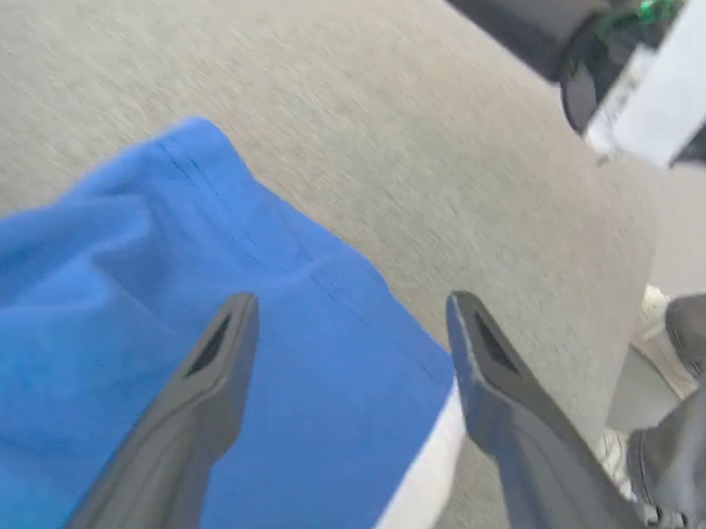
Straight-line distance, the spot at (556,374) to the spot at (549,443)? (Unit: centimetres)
Approximately 15.7 cm.
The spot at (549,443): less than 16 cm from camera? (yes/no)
Yes.
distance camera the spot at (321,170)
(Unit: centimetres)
Approximately 21.8 cm.
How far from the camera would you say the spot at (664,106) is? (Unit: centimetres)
Approximately 12.9 cm.
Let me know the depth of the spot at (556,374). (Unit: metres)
Approximately 0.213 m.
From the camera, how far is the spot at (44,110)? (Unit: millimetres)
Approximately 179 mm.
